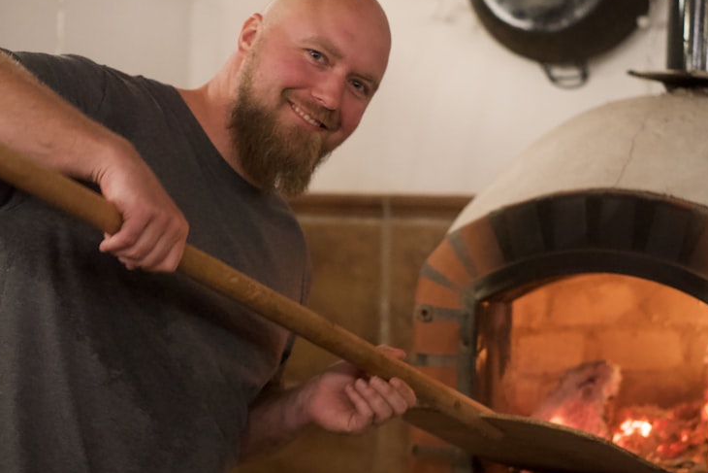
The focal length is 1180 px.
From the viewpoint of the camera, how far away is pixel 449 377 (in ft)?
8.77

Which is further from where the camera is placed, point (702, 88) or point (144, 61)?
point (144, 61)

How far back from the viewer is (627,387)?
2.92m

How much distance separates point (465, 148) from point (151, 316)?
211 centimetres

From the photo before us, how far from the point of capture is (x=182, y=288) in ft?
5.15

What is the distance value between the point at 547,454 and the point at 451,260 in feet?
1.84

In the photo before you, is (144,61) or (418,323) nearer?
(418,323)

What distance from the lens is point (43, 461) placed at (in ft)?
4.68

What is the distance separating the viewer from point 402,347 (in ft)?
11.5

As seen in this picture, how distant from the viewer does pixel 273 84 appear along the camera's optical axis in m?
1.70

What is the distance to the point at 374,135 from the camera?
11.9 feet

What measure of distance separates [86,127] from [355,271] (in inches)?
90.9

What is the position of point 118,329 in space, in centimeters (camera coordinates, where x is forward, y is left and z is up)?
(151, 30, -12)

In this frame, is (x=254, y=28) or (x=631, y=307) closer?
(x=254, y=28)

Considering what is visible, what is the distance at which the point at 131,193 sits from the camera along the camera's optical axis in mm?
1248

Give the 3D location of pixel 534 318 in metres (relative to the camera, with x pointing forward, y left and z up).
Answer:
(2.93, -0.45, -0.20)

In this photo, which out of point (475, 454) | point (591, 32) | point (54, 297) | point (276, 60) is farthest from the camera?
point (591, 32)

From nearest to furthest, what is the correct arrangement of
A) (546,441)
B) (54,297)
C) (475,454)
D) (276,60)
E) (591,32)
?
1. (54,297)
2. (276,60)
3. (546,441)
4. (475,454)
5. (591,32)

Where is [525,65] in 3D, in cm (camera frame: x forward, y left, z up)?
(345, -50, 50)

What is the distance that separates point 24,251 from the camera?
1460mm

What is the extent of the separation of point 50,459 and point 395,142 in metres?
2.31

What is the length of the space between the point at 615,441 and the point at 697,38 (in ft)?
3.14

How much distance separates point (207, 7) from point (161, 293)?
2418 mm
